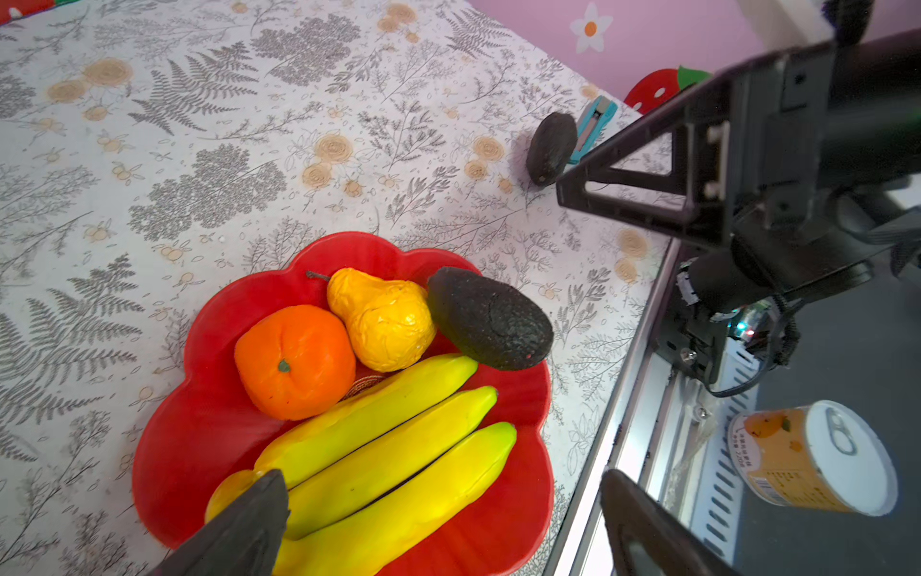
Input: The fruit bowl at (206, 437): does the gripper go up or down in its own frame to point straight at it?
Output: down
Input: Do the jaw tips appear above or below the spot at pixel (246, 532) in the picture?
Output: above
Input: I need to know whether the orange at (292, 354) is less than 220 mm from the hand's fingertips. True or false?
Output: true
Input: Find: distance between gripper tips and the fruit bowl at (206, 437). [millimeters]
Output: 183 mm
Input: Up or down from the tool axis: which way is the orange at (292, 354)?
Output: down
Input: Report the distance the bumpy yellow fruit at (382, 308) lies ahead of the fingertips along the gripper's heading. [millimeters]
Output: 128 mm
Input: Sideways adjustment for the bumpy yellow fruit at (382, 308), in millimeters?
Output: 43 mm left
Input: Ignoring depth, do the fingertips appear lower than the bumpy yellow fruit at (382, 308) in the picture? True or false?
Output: true
